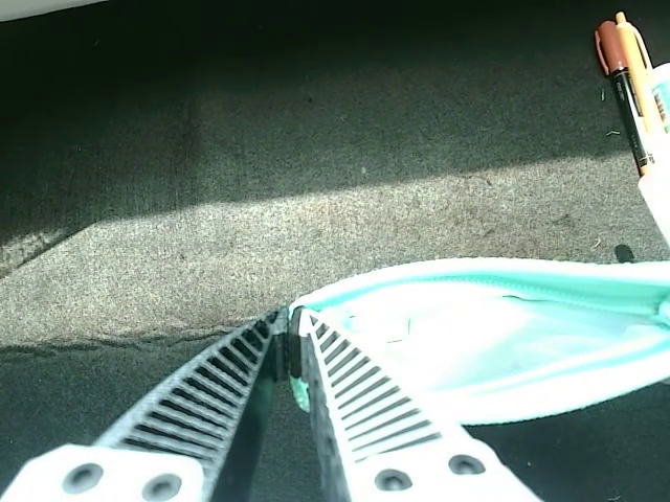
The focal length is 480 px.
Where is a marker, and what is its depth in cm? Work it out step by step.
Position in the image: (608, 44)
Opposite edges: (601, 24), (645, 165)
Span in the image = sqrt((645 - 601)^2 + (165 - 24)^2) = 148 px
Actual span ≈ 8.4 cm
Distance from the camera = focal length * actual span / span in the image = 480 * 8.4 / 148 = 27.2 cm
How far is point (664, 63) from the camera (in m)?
0.27
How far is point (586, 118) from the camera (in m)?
0.28
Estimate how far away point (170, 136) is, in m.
0.30
